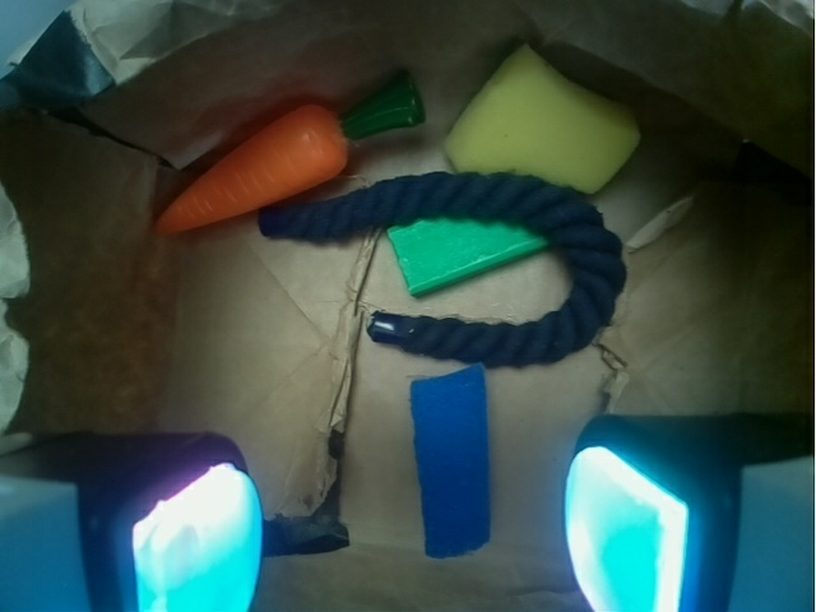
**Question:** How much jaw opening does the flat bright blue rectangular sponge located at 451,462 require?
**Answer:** 1.1 inches.

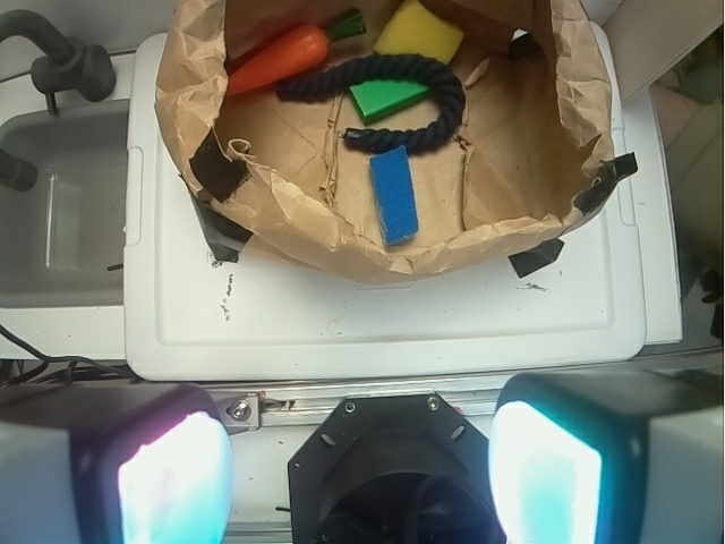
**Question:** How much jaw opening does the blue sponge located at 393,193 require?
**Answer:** 1.1 inches.

